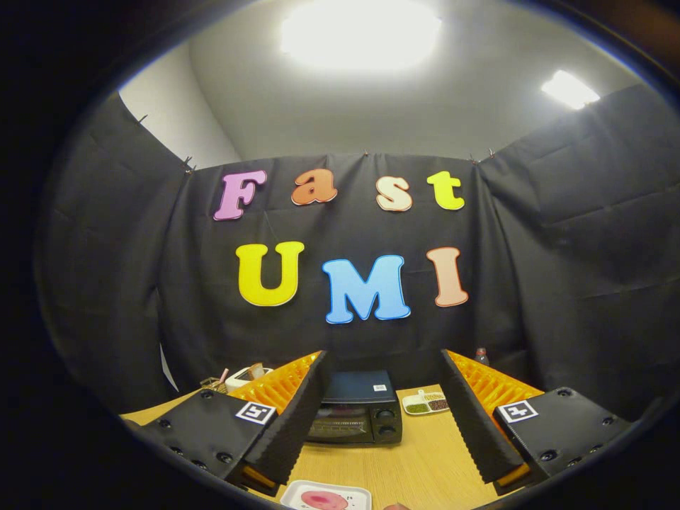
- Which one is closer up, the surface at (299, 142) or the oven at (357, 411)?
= oven at (357, 411)
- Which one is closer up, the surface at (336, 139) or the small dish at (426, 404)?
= small dish at (426, 404)
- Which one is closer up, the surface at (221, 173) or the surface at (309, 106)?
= surface at (221, 173)
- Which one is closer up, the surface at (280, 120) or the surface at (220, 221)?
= surface at (220, 221)
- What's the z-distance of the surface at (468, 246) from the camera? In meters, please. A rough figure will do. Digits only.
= 0.99
